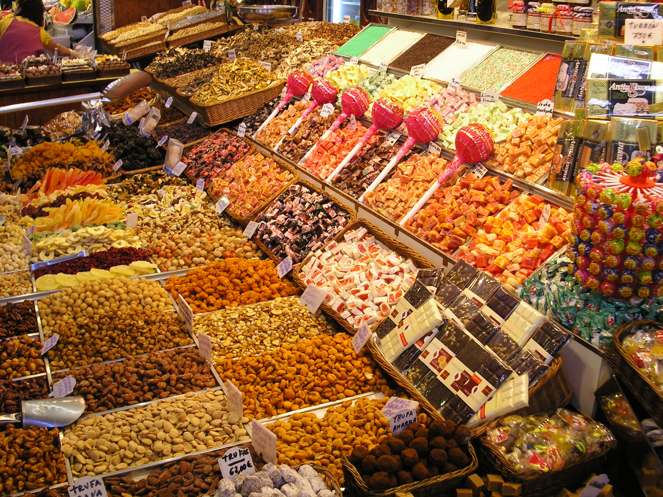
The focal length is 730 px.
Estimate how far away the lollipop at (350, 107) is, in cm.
235.7
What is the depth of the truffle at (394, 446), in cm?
128.5
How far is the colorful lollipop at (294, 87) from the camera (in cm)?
291.0
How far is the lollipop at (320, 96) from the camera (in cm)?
271.9
